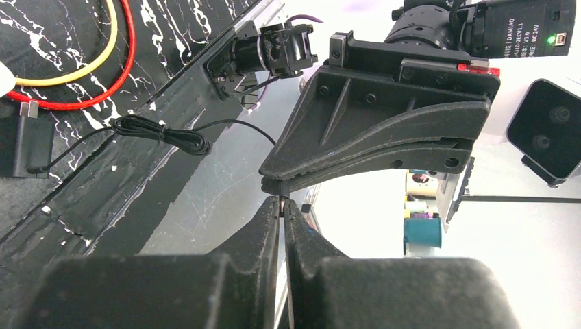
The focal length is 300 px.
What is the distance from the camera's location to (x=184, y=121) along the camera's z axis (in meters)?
0.435

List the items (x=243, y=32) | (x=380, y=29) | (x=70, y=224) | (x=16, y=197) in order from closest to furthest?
(x=16, y=197) < (x=70, y=224) < (x=380, y=29) < (x=243, y=32)

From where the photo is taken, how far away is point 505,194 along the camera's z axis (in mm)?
2504

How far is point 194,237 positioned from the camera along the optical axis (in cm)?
44.9

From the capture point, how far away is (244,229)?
0.323 ft

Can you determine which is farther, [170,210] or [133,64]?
[170,210]

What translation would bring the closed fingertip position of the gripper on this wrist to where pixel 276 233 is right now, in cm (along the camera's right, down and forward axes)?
(-0.1, 0.4, -5.0)

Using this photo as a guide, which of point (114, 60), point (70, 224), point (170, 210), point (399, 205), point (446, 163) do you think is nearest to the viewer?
point (446, 163)

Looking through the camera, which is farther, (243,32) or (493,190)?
(493,190)

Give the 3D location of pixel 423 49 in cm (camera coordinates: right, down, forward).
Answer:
(8.0, -6.8, 17.0)

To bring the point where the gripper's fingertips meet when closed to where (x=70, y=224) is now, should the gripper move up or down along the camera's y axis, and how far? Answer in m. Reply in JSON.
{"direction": "down", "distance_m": 0.039}

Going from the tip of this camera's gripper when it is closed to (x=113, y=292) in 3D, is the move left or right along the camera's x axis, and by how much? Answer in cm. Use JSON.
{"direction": "left", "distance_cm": 1.6}

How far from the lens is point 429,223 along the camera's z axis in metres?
2.522

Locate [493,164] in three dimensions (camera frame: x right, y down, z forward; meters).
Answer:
(1.853, -0.023, 2.605)

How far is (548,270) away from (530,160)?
289.7 centimetres

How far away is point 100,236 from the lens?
0.315m

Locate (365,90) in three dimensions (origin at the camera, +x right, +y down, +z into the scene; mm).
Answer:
(48, -46, 176)

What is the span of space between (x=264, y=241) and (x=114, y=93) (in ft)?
1.069

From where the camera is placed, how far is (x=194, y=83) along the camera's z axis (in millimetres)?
453

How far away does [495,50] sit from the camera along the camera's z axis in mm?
199

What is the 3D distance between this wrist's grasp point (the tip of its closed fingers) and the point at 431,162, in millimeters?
97

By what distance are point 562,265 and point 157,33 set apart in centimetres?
308.5

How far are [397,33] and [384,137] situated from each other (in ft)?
0.327

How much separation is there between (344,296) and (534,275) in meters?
3.029

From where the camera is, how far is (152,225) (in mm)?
378

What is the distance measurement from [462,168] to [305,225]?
127 millimetres

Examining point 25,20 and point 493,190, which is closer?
point 25,20
